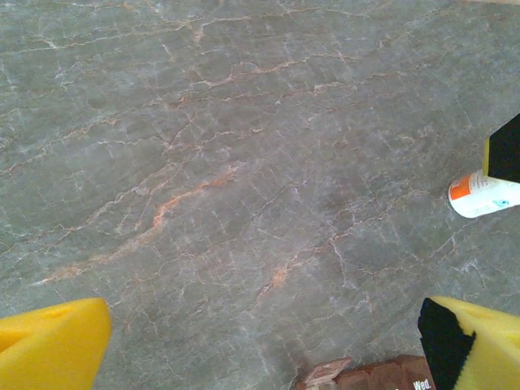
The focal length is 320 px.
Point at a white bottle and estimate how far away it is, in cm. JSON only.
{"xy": [475, 195], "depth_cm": 31.7}
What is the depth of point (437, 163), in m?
0.361
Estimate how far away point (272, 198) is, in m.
0.297
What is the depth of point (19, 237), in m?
0.236
